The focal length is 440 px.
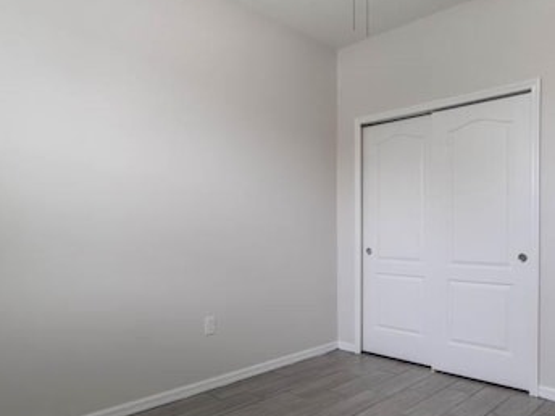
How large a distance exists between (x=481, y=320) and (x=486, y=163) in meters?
1.19

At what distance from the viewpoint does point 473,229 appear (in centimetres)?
320

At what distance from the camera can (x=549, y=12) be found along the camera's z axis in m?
2.88

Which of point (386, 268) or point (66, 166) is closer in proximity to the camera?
point (66, 166)

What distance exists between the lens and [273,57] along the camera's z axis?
3796 mm

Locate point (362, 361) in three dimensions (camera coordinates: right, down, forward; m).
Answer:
(0.76, 1.37, 3.72)

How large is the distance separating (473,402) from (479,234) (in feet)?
3.98

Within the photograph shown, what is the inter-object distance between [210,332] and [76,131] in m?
1.60

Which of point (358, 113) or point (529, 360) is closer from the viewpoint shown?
point (529, 360)

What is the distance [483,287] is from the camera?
3119 mm

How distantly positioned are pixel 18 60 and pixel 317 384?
276 cm

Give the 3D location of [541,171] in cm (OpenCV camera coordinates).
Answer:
(182, -25, 284)

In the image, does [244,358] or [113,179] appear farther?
[244,358]

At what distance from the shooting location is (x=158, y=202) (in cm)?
307

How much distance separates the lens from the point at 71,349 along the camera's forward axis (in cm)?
266

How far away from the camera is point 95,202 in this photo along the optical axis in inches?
110

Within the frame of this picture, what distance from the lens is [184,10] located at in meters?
3.28

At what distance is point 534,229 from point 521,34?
1.39 meters

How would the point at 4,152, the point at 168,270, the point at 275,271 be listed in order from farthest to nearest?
the point at 275,271, the point at 168,270, the point at 4,152

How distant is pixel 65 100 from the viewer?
8.96 ft

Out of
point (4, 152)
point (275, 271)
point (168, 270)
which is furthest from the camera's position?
point (275, 271)

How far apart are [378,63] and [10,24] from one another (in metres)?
2.72

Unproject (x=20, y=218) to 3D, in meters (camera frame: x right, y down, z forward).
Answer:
(-1.37, 0.07, 2.54)
